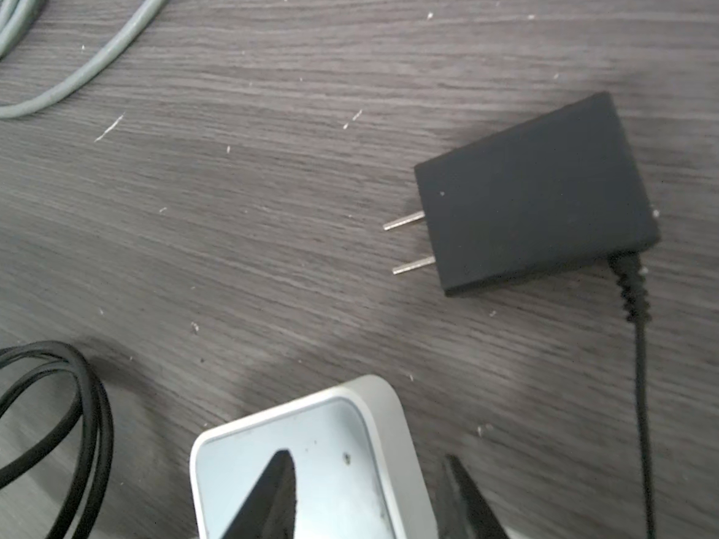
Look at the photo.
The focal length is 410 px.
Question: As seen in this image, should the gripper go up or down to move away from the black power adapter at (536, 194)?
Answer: down

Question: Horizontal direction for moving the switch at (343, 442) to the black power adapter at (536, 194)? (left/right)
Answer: right

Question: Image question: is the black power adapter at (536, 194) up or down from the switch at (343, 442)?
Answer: up

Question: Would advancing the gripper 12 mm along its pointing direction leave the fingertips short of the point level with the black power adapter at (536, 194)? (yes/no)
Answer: yes

